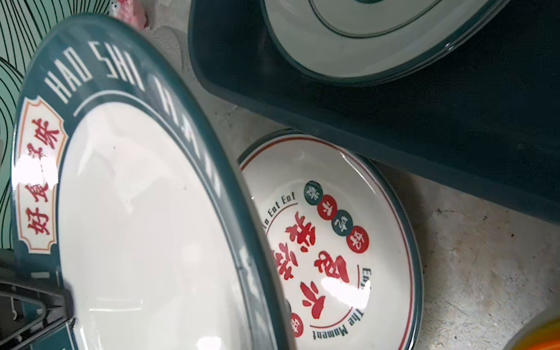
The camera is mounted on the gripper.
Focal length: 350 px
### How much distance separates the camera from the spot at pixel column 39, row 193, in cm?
17.6 centimeters.

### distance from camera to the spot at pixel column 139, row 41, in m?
0.087 meters.

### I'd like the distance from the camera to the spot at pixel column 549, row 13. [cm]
19.3 centimeters.

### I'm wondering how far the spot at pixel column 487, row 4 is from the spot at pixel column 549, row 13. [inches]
1.5 inches.

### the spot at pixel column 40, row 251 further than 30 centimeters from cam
No.

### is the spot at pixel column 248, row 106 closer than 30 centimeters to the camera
Yes.

